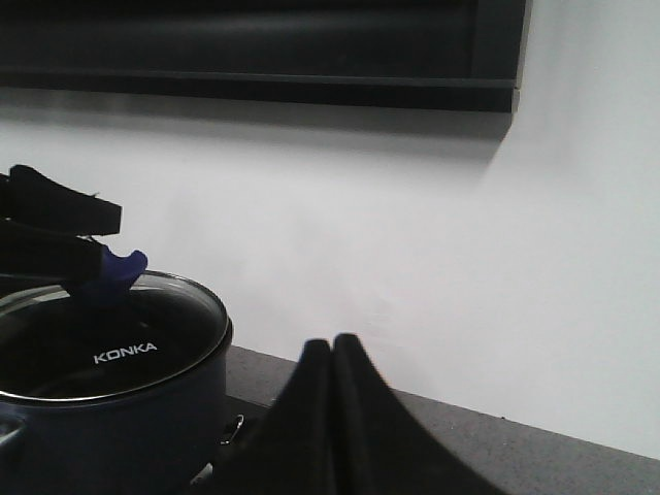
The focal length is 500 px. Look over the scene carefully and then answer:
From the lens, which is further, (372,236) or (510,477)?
(372,236)

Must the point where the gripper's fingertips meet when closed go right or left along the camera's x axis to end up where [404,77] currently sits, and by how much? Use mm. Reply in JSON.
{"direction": "right", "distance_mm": 59}

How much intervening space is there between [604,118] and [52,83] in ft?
1.906

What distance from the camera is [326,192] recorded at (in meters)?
0.543

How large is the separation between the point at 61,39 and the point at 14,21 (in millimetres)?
87

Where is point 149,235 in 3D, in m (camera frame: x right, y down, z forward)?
(-0.243, -0.002, 0.664)

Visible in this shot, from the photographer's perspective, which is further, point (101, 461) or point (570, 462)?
point (570, 462)

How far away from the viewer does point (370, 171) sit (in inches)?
20.32

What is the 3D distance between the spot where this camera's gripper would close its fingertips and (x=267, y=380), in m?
0.476

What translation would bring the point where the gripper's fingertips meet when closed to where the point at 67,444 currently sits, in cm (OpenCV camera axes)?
(-14.8, 8.3, 16.4)

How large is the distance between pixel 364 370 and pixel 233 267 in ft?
1.773

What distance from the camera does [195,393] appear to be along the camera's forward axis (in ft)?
1.042

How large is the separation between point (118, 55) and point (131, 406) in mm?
418

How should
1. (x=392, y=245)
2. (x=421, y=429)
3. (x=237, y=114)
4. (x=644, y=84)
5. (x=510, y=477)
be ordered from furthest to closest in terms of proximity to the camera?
(x=237, y=114) > (x=392, y=245) > (x=510, y=477) > (x=644, y=84) > (x=421, y=429)

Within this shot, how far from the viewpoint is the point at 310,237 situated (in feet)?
1.847

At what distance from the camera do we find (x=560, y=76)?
0.427 meters

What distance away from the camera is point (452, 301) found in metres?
0.510

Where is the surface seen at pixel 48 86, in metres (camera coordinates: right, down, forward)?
(-0.333, -0.176, 0.596)

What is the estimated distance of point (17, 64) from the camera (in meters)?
0.614

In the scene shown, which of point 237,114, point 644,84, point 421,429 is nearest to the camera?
point 421,429

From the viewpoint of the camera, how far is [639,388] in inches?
17.95

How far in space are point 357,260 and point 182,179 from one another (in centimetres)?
24.4

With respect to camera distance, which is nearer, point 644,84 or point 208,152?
point 644,84

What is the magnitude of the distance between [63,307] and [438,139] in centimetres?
34.4

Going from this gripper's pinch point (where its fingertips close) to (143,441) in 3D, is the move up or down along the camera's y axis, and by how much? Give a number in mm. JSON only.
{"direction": "down", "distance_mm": 88}

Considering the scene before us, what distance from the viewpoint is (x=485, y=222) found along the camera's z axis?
479 mm

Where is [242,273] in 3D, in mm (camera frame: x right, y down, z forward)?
(-111, 45, 615)
